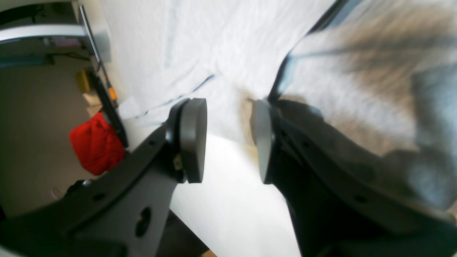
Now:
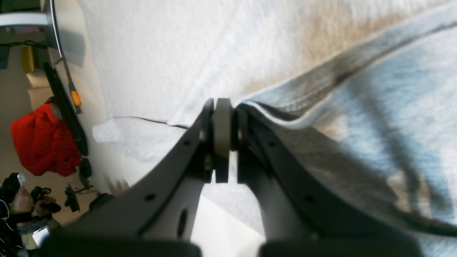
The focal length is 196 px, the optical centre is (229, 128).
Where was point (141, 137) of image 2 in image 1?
[152, 102]
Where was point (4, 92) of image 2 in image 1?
[69, 110]
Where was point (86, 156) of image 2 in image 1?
[127, 147]
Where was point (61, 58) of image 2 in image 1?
[99, 62]
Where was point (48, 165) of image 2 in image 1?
[105, 165]
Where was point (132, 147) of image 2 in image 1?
[149, 117]
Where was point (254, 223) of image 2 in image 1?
[236, 140]
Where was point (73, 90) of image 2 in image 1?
[110, 87]
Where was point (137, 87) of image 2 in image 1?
[142, 52]
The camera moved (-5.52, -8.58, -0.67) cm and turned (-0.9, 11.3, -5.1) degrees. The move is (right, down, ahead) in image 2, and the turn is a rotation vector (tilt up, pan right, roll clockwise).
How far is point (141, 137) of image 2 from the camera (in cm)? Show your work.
Same point in image 1: (152, 102)
Lens distortion: small
Without the rotation = (152, 102) rotated by (0.9, -11.3, 5.1) degrees = (106, 87)
Parallax in y = 87 - 137 = -50 px
Pixels from centre = 87 - 128 = -41 px
Depth = (focal length × move down - pixels from centre × move ahead) / parallax = (196 × (-8.58) - (-41) × (-0.67)) / (-50) = (-1681.68 - 27.47) / (-50) = -1709.15 / (-50) = 34.2 cm
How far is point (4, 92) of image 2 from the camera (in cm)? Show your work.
Same point in image 1: (69, 110)
Lens distortion: too large to triangulate
Depth by eye ≈ 220.8 cm
